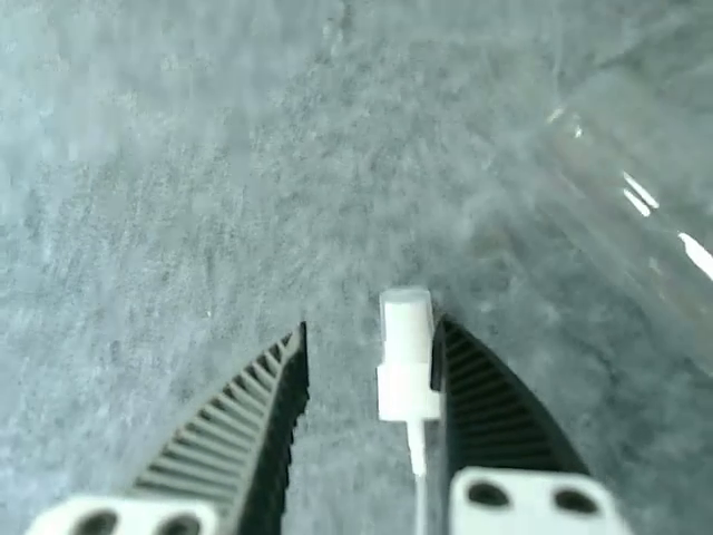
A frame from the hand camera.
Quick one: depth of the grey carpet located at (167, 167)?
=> roughly 19.5 centimeters
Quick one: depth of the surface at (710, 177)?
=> roughly 15.2 centimeters
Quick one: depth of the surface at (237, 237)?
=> roughly 18.6 centimeters
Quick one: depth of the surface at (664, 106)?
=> roughly 15.7 centimeters
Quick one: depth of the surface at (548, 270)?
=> roughly 16.0 centimeters
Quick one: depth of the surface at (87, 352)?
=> roughly 19.7 centimeters
